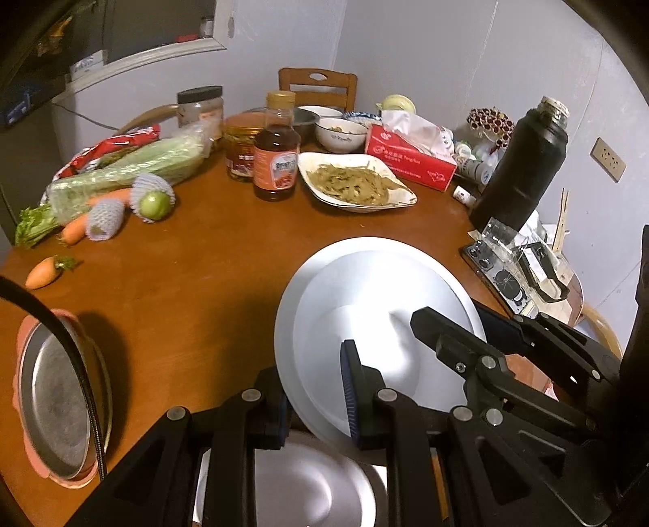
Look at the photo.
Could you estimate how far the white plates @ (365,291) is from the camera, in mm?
149 mm.
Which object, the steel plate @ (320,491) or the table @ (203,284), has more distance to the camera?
The table is the more distant one.
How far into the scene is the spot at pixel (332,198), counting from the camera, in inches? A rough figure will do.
Maybe 12 in.
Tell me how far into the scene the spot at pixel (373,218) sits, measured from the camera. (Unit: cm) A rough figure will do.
Roughly 34 cm.
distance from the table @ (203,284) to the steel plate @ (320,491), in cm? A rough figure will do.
22 cm or so.
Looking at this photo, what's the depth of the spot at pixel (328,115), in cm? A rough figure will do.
It's 52 cm away.
